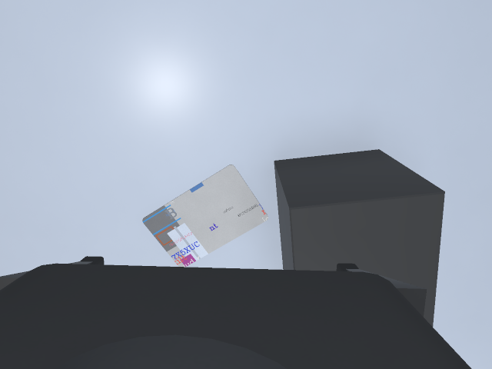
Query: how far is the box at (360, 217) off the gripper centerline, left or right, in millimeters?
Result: 70 mm right
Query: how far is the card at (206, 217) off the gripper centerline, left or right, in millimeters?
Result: 19 mm left
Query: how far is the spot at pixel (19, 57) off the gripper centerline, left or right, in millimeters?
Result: 140 mm left
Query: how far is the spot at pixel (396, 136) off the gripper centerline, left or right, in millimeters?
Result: 122 mm right
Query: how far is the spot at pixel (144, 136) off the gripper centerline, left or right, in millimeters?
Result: 62 mm left
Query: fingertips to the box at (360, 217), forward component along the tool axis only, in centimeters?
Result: 1.9 cm
